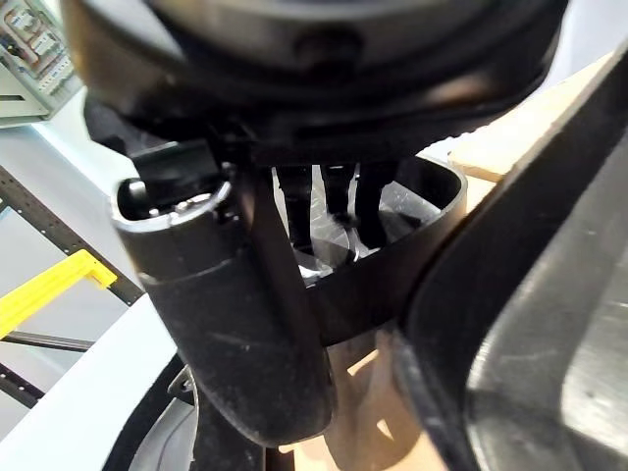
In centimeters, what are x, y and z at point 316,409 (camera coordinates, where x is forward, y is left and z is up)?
(8.1, -0.1, -4.6)

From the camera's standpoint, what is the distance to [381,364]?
0.371 ft

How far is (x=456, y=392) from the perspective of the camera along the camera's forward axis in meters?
0.048

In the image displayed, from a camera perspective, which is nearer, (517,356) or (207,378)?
(517,356)

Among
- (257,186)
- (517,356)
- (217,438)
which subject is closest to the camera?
(517,356)

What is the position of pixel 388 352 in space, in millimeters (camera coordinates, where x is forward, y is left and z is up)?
(111, -28, -41)

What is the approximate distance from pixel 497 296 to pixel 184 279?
0.057 metres

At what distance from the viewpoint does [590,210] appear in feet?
0.179

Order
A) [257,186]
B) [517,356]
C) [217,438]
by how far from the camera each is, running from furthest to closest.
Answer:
[217,438], [257,186], [517,356]

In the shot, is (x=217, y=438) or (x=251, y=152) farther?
(x=217, y=438)

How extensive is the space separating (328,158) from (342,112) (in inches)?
0.47

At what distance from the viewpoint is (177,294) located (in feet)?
0.208

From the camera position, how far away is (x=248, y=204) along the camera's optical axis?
6.0 centimetres

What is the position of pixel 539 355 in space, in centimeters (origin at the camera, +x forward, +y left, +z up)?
(3.9, -3.0, -1.5)

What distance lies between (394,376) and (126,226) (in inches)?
3.89

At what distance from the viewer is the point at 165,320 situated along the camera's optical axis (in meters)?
0.066

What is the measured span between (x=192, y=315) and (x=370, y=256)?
5.4cm

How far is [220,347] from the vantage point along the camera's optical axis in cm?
6.9

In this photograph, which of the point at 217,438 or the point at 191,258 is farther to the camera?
the point at 217,438

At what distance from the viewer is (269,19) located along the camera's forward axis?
4.4cm

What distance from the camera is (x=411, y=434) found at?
105 mm

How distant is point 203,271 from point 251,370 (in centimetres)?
2.9

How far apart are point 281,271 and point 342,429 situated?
0.080 metres
